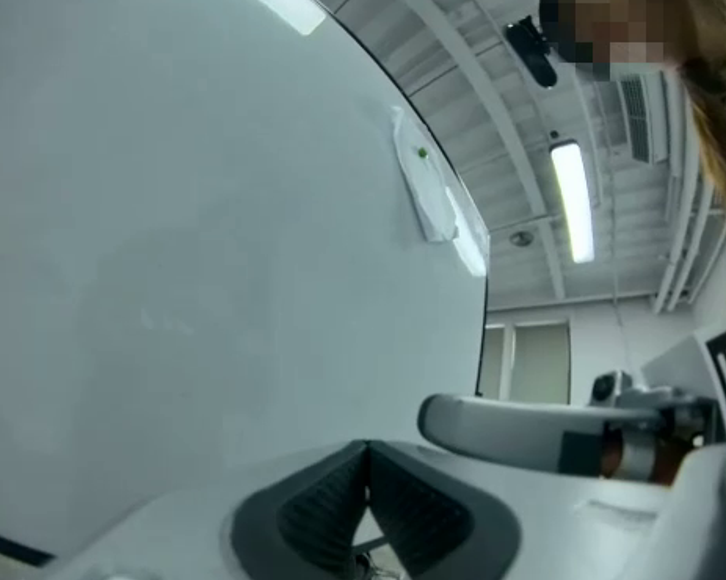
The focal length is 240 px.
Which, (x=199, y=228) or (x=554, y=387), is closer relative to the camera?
(x=199, y=228)

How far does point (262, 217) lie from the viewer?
20.5 cm

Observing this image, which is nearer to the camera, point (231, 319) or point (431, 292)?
point (231, 319)

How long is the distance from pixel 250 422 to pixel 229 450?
0.095 ft

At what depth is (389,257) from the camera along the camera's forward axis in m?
0.33

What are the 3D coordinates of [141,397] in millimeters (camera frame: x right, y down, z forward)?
(-150, 67, 112)

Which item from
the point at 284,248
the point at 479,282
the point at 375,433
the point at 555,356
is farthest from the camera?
the point at 555,356

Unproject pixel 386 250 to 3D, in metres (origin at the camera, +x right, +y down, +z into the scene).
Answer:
(0.033, -0.056, 0.332)

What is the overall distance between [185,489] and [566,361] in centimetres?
337.0

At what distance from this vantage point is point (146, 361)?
0.395 feet

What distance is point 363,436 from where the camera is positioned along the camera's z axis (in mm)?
249

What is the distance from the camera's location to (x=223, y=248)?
0.576 feet

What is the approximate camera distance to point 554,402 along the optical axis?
2102mm

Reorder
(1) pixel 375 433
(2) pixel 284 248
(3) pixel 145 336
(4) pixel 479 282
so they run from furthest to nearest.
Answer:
(4) pixel 479 282
(1) pixel 375 433
(2) pixel 284 248
(3) pixel 145 336

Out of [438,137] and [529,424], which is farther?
[438,137]

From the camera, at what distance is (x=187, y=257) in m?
0.15

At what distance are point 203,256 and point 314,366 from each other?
14.0cm

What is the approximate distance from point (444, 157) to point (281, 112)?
48.5cm

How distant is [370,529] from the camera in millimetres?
222

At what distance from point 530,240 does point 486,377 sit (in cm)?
198.4

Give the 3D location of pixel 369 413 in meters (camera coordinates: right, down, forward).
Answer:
(0.008, 0.149, 0.262)

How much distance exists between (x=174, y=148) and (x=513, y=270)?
2.94m

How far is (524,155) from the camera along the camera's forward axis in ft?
4.06
